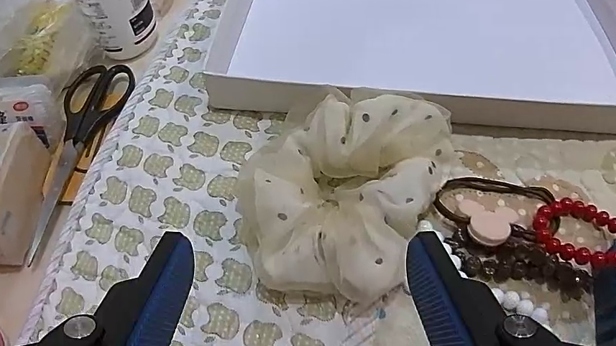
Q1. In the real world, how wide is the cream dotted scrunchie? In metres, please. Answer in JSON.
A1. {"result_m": 0.098}

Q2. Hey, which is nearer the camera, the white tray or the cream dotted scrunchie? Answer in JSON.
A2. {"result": "cream dotted scrunchie"}

